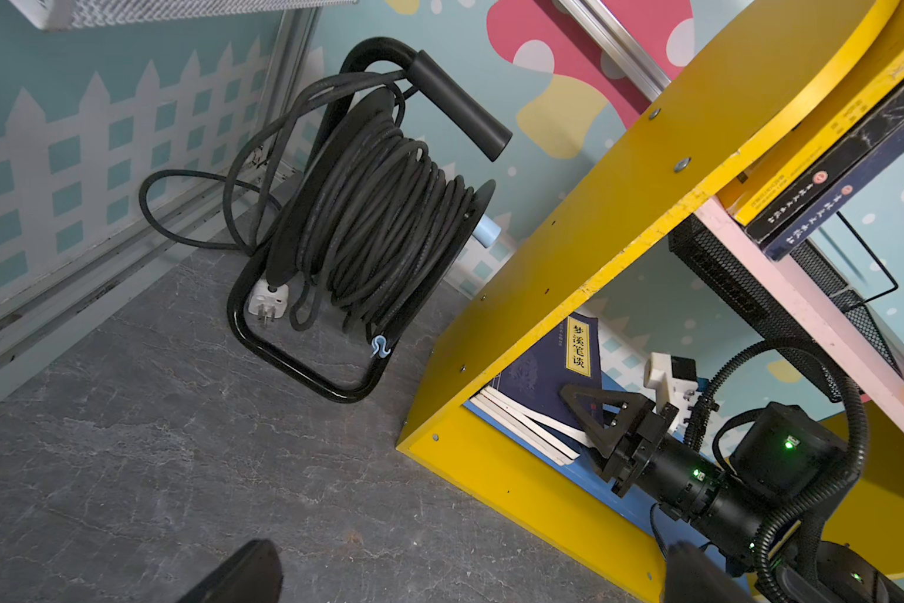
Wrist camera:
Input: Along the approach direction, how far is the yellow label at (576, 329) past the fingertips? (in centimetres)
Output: Roughly 37 centimetres
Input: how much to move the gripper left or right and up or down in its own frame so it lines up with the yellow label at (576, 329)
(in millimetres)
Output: 134 millimetres to the right, 115 millimetres down
